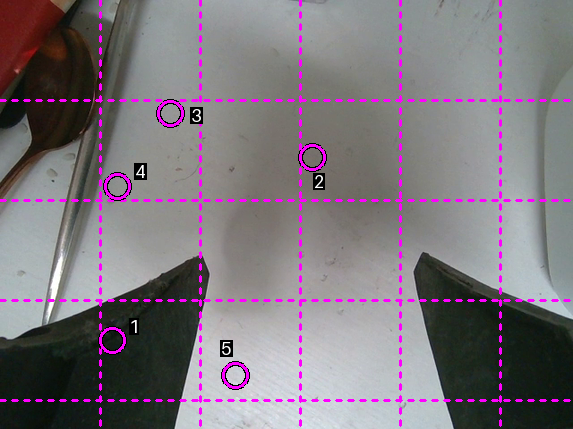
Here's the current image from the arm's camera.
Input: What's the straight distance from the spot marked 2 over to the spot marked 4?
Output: Between the spot marked 2 and the spot marked 4, the distance is 0.095m.
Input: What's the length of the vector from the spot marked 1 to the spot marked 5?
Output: Straight-line distance, the spot marked 1 to the spot marked 5: 0.119m.
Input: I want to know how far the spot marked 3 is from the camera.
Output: The z-distance from the camera to the spot marked 3 is 0.167m.
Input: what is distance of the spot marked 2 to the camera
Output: The spot marked 2 lies at roughly 0.171m from the camera.
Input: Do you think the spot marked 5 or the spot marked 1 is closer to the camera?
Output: Between the spot marked 5 and the spot marked 1, the one closer to the camera is the spot marked 1.
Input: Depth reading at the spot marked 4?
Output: The camera is separated from the spot marked 4 by 0.168m.
